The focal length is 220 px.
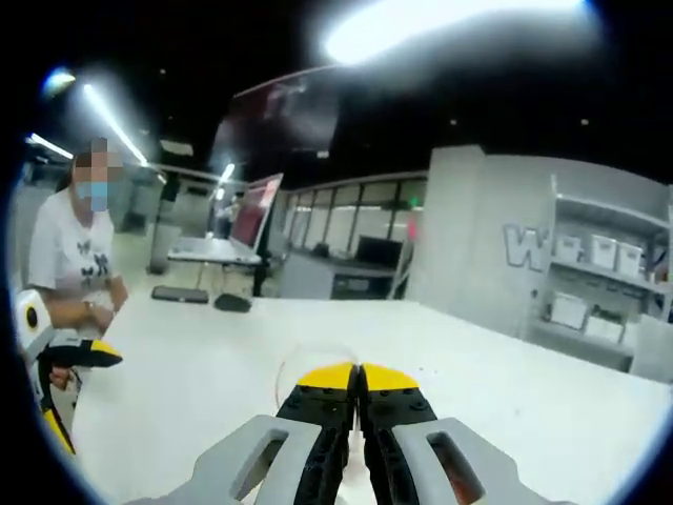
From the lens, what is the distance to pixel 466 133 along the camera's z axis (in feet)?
7.519

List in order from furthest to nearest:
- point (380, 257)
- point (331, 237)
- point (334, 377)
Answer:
point (331, 237)
point (380, 257)
point (334, 377)

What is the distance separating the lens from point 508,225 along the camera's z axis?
88.96 inches

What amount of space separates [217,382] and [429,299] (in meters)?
2.789

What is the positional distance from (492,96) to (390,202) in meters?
2.775

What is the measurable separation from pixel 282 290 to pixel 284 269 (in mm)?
281

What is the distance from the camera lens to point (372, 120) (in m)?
2.785

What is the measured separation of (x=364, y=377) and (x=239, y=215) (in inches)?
33.20

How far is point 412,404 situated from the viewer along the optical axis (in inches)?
2.65

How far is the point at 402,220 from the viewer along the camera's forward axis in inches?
154.31

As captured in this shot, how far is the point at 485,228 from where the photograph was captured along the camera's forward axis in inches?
96.29

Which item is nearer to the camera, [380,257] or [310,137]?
[310,137]

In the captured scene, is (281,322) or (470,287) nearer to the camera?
(281,322)

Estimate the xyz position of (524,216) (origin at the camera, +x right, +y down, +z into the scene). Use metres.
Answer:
(2.167, -0.571, 2.124)

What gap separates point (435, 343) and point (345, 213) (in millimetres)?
4378

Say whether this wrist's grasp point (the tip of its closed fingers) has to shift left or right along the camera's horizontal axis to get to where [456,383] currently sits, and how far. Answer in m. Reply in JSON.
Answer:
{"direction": "right", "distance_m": 0.204}

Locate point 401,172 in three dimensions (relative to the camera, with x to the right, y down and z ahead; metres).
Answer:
(0.922, -1.639, 3.767)

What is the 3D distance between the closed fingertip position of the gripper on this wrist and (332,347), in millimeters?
353

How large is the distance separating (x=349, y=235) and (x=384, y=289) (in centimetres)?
212.3

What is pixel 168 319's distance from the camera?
0.340 metres

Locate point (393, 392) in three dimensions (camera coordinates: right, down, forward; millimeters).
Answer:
(17, 52, 77)

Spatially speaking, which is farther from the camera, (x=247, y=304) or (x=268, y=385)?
(x=247, y=304)

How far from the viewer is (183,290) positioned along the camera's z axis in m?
0.477

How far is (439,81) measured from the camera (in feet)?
5.435

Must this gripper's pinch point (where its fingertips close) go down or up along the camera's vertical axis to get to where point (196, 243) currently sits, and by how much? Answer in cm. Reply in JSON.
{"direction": "up", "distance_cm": 11.4}

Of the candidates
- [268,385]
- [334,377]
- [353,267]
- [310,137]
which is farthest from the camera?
[353,267]

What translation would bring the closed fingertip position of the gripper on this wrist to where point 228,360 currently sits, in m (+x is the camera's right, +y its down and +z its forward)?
(-0.211, 0.106, 0.172)
